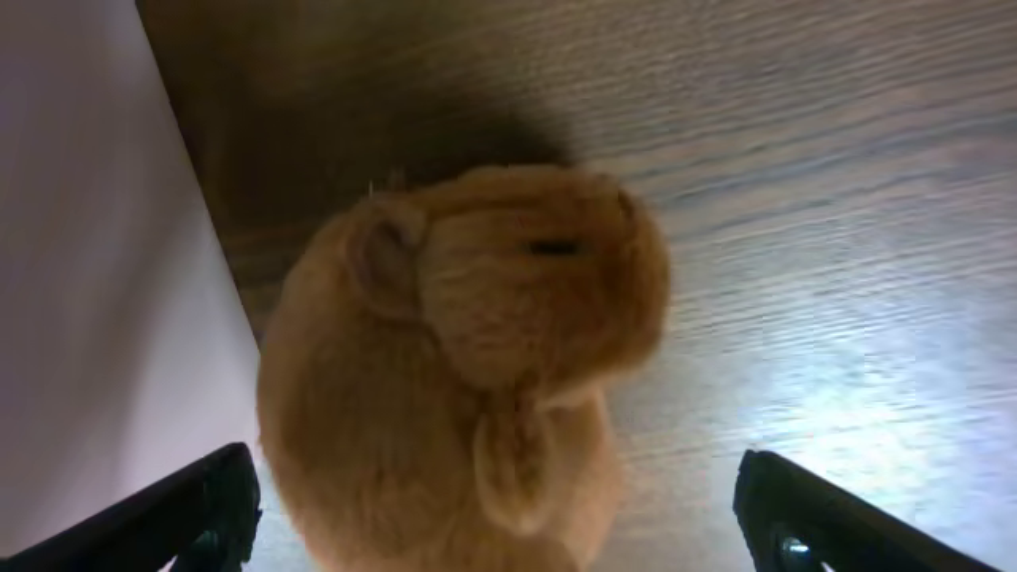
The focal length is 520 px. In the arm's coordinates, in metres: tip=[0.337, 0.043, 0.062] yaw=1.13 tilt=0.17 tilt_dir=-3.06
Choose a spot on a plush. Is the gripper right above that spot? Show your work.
Plush: pixel (461, 366)
Going straight down, the gripper lands at: (503, 468)
Error right in the image ≈ -0.009 m
Error up in the image ≈ 0.018 m
Image right, in the arm's axes = (cos(yaw), sin(yaw)) = (cos(1.13), sin(1.13)) = (0.427, 0.904)
Image up, in the arm's axes = (-sin(yaw), cos(yaw)) = (-0.904, 0.427)
Move = error right × image right + error up × image up = -0.009 × (0.427, 0.904) + 0.018 × (-0.904, 0.427) = (-0.020, 0.000) m
New position = tip + move = (0.337, 0.043) + (-0.020, 0.000) = (0.317, 0.043) m
Length of the move = √((-0.020)² + 0.000²) = 0.02000 m
Lined up (within 0.02 m)? 0.02000 ≥ 0.02, so no
